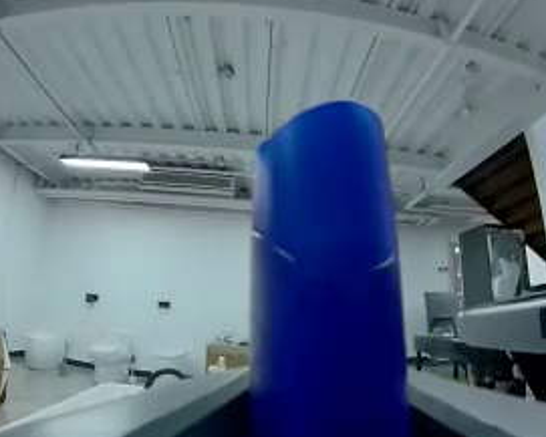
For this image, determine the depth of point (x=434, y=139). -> roughly 3.02m
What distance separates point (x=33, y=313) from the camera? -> roughly 4.10m
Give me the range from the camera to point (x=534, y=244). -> roughly 3.15m
